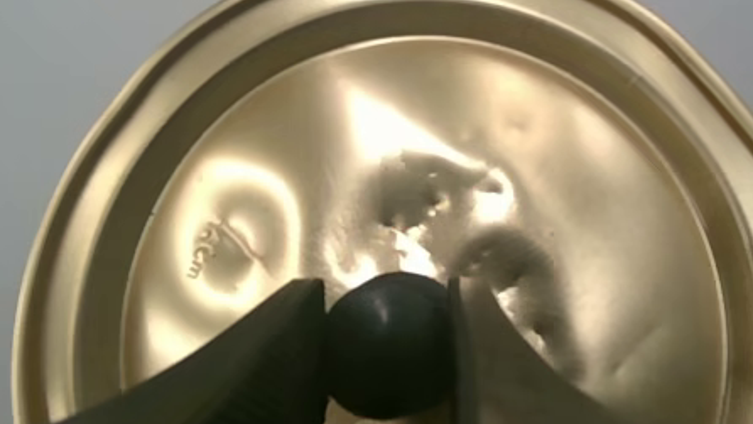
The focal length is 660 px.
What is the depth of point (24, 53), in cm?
25.0
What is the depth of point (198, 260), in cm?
14.5
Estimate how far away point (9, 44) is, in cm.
25.2
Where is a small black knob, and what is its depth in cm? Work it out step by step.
Pixel: (387, 330)
Opposite edges: (390, 274), (390, 418)
Span in the image = 418 − 274 = 144 px
Real span ≈ 2.5 cm
Depth = focal length × real span ÷ span in the image = 660 × 2.5 ÷ 144 = 11.5 cm
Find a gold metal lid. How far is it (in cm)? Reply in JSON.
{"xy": [439, 112], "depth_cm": 14.4}
